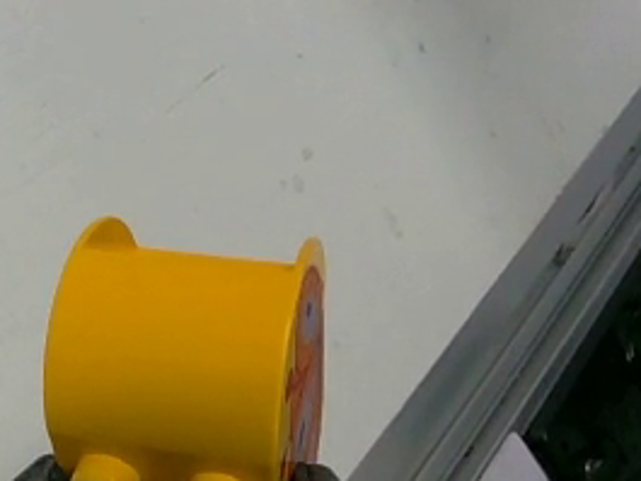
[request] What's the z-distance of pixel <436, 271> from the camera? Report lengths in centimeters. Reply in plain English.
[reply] The distance from the camera to pixel <436, 271> is 44.1cm.
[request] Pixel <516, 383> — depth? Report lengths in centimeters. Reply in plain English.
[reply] The camera is separated from pixel <516, 383> by 45.8cm.
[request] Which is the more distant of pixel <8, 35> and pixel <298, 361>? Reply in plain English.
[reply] In terms of distance to the camera, between pixel <8, 35> and pixel <298, 361> the larger belongs to pixel <8, 35>.
